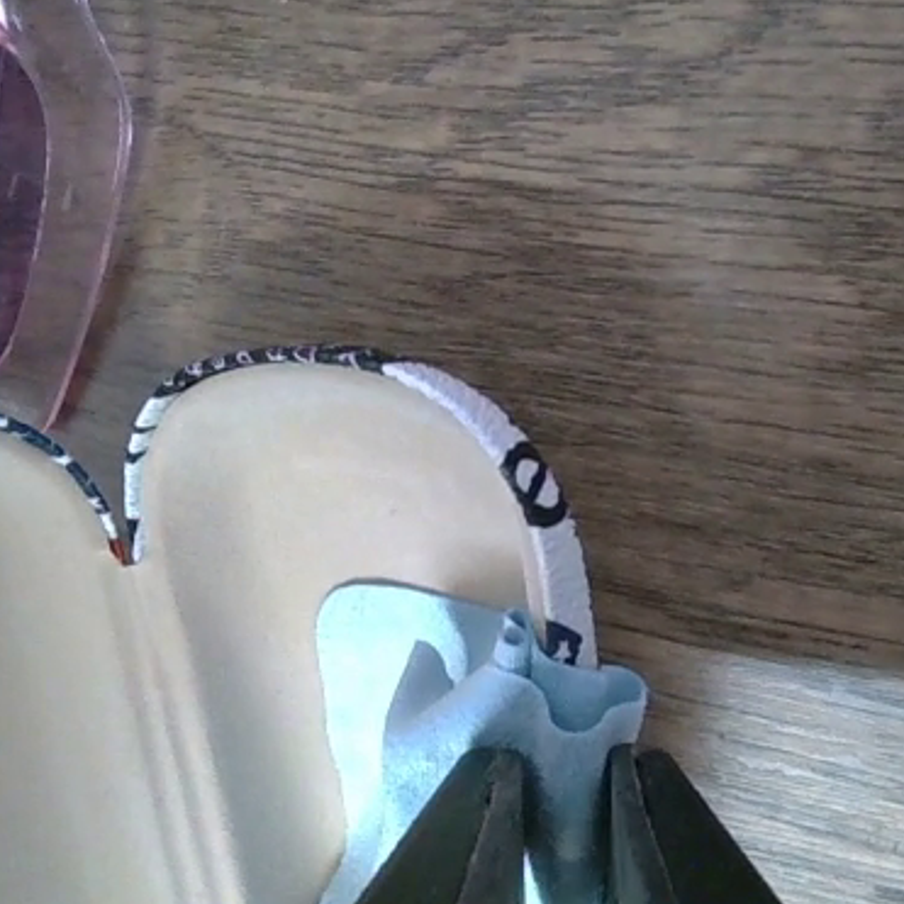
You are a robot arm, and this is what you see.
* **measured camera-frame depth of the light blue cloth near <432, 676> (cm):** 11.0
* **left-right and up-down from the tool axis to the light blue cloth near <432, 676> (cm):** left 1.5, up 0.3
